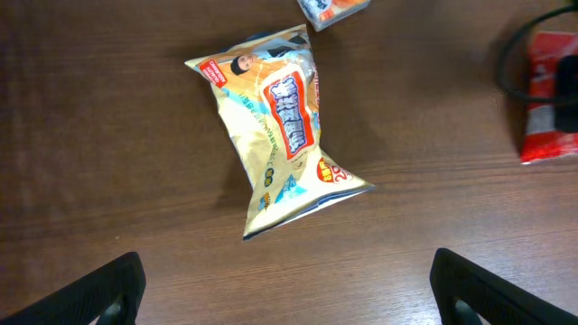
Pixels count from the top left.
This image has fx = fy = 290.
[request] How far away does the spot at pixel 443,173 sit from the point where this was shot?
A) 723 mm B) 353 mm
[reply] B
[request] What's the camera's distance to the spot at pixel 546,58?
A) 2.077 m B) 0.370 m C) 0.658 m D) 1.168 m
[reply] B
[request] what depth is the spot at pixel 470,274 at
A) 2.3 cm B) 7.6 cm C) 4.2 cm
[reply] B
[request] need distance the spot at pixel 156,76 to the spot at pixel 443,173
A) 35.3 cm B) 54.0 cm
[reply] A
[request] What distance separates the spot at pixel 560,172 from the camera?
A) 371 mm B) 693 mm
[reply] A
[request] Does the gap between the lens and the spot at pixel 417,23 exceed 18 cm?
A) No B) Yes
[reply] B
